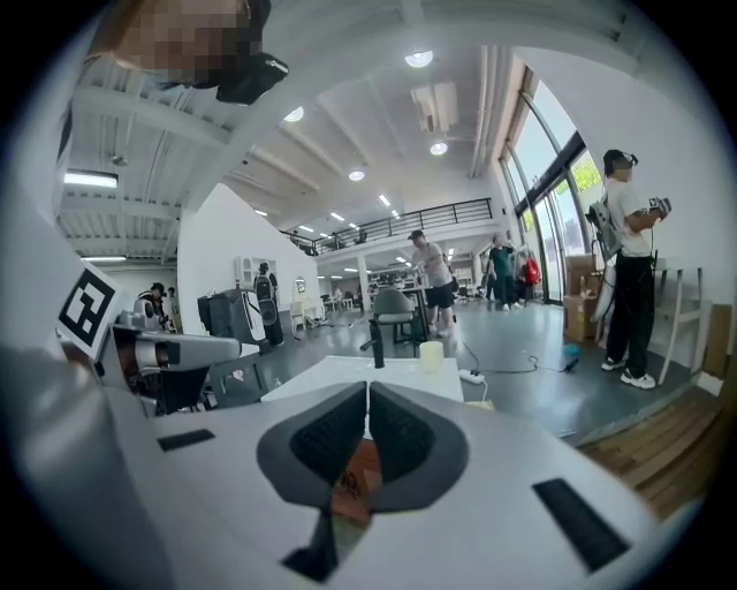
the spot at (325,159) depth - 5.45 m
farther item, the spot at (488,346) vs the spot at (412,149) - the spot at (412,149)
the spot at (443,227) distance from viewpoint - 5.70 m
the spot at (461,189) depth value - 5.50 m
